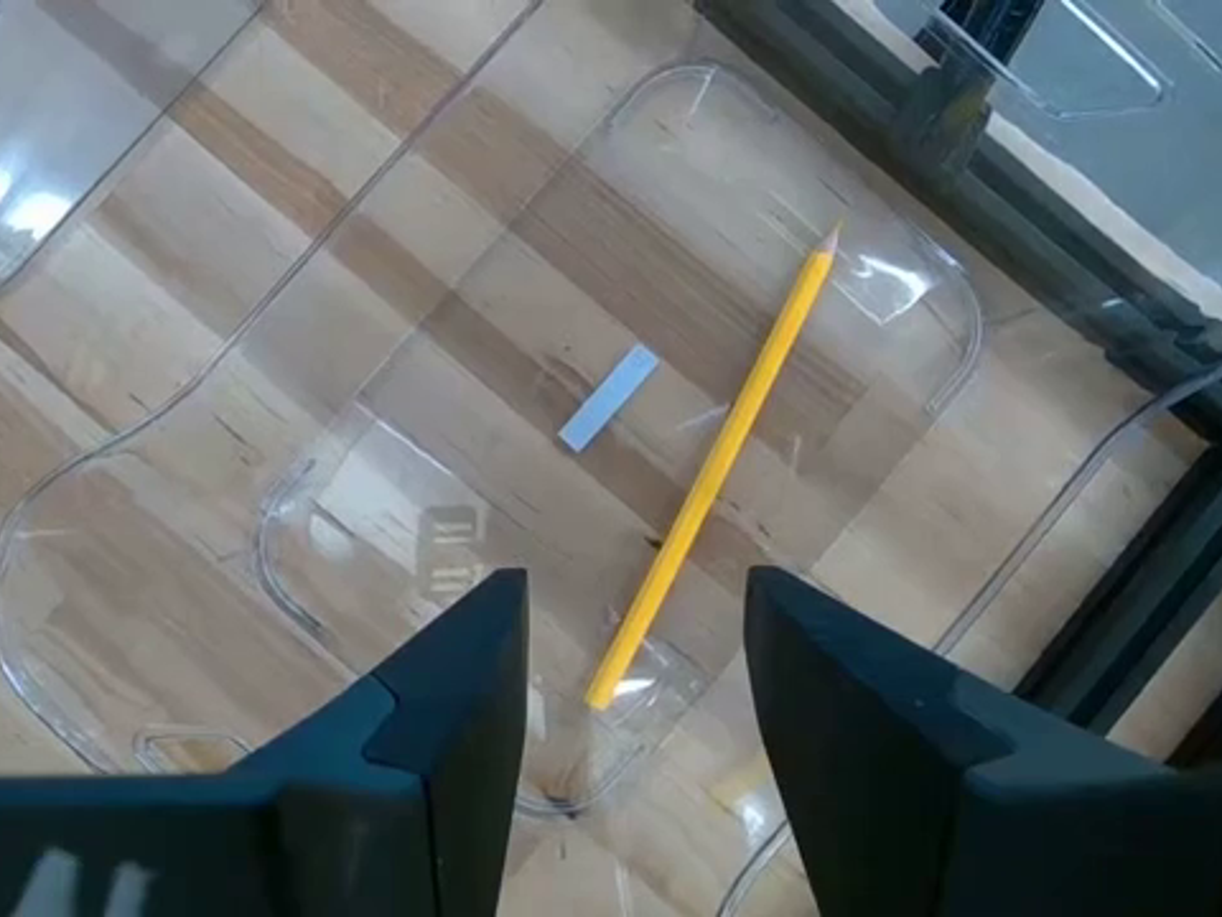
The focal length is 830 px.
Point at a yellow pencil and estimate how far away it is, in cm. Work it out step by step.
Pixel: (815, 271)
Edges: (593, 707), (839, 226)
Size in the image = √((839 − 593)² + (707 − 226)²) = 540 px
Actual size ≈ 17.8 cm
Distance from the camera = focal length × actual size / size in the image = 830 × 17.8 / 540 = 27.4 cm
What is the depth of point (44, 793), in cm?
3.5
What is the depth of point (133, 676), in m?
0.268
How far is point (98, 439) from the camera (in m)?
0.269
